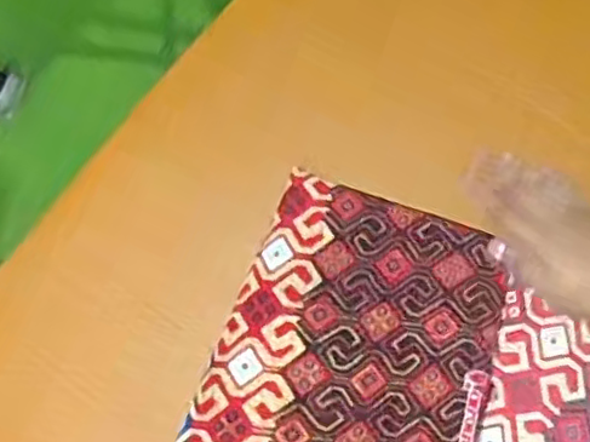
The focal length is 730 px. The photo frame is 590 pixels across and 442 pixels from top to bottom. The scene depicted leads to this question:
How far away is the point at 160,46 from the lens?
1114 millimetres

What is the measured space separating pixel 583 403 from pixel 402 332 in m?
0.126

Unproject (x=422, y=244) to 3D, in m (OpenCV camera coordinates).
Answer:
(0.088, 0.016, 0.490)

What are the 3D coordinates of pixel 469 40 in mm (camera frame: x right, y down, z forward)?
(197, -201, 808)

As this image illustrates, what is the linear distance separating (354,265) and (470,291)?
8.0 cm

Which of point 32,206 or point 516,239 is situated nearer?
point 516,239

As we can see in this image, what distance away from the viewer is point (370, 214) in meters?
0.507

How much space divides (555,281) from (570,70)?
0.435 metres

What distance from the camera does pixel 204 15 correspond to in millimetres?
1118

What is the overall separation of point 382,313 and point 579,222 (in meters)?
0.143

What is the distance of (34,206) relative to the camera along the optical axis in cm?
105.1

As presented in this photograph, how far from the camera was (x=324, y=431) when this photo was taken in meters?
0.468

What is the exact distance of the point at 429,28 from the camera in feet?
2.664

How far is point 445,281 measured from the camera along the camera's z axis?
0.476m

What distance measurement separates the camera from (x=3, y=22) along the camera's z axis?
98.6cm

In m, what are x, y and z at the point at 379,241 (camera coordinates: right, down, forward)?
(0.060, 0.014, 0.498)

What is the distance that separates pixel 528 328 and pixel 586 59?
441mm

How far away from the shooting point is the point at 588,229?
447 mm

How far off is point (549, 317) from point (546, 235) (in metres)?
0.055
